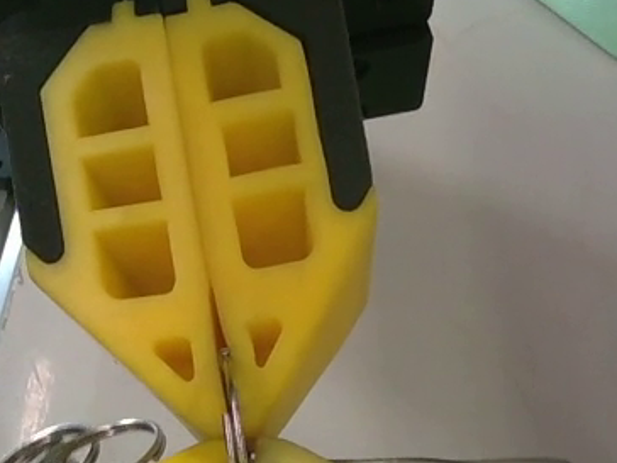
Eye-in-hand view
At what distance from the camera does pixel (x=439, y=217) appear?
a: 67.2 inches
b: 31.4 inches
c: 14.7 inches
c
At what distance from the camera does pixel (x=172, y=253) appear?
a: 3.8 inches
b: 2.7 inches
a
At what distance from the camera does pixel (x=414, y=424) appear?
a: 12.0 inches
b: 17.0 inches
a
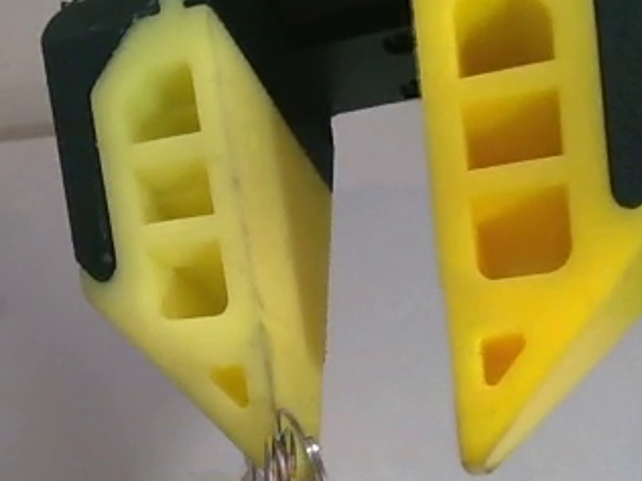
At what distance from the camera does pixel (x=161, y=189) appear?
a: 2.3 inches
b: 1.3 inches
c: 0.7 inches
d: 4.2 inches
d
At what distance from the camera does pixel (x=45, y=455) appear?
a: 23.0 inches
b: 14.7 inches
b
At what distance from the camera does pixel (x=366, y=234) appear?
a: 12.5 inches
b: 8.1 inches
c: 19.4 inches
c
